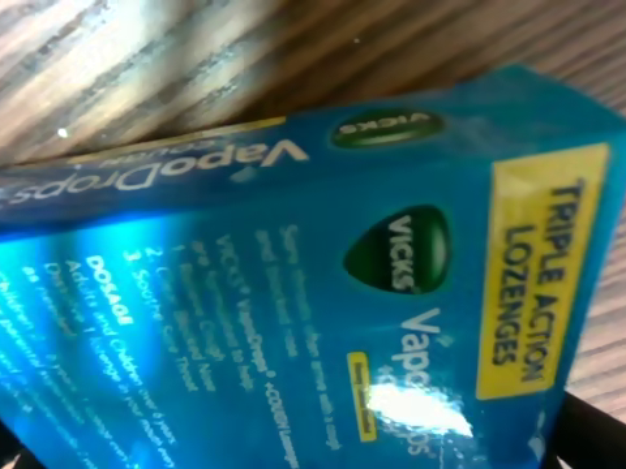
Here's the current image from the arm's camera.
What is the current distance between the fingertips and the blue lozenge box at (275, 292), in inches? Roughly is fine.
2
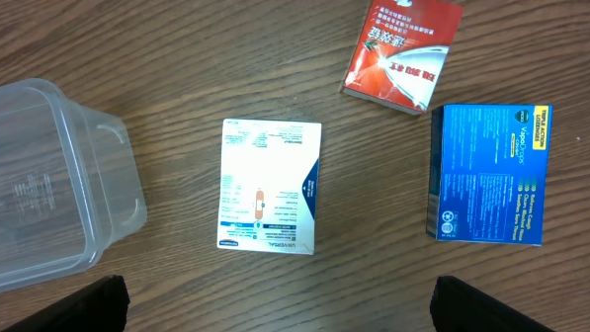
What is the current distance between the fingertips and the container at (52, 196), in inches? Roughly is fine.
12
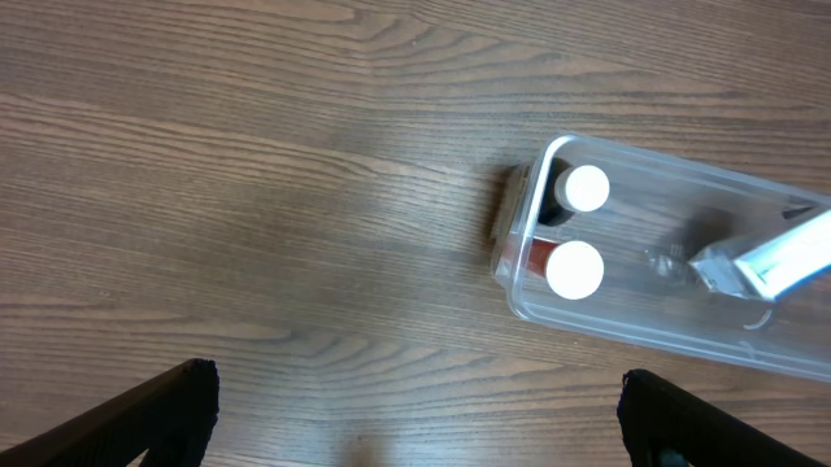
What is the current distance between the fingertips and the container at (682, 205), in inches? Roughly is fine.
16
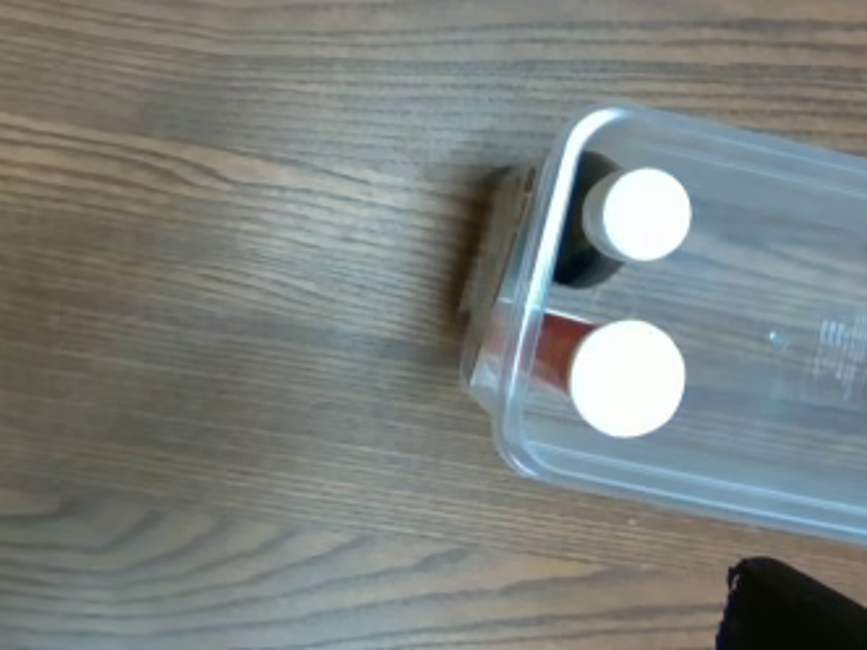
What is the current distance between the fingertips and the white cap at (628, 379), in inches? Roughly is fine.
7
